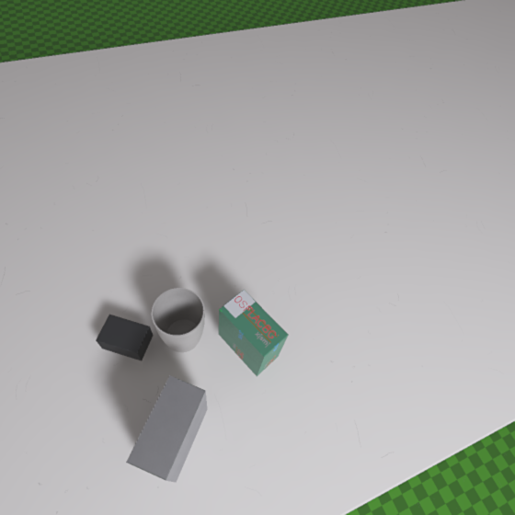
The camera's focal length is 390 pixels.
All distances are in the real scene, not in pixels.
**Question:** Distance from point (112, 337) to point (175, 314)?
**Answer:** 7.4 cm.

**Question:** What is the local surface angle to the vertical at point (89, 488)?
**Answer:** 90 degrees.

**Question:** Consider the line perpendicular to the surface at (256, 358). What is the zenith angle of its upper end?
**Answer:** 90 degrees.

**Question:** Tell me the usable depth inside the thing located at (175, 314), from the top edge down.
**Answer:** 7.3 cm.

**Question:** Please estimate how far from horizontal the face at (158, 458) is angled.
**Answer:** 0 degrees.

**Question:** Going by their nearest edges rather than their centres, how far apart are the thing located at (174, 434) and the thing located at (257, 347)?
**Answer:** 6.6 cm.

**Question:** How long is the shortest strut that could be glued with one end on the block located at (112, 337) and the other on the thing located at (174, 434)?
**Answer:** 6.1 cm.

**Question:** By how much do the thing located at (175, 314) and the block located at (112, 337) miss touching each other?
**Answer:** 1.1 cm.

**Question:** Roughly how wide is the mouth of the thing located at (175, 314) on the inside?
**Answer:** 5.3 cm.

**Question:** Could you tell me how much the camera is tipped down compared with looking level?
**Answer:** 58 degrees.

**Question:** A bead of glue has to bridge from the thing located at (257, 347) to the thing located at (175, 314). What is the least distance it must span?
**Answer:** 1.5 cm.

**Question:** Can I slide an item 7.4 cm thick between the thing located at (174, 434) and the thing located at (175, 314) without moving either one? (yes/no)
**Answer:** No.

